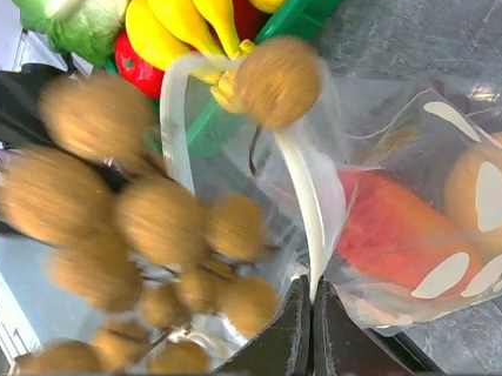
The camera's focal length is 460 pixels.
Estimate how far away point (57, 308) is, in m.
0.694
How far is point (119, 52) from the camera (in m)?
0.439
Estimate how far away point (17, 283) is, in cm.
76.6
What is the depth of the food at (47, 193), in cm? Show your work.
Real size ≈ 3.0 cm
Opposite edges: (10, 163), (95, 232)
Size in the image = √((95 − 10)² + (232 − 163)²) = 109 px
Distance from the camera = focal length × real size ÷ size in the image = 460 × 3.0 ÷ 109 = 12.7 cm
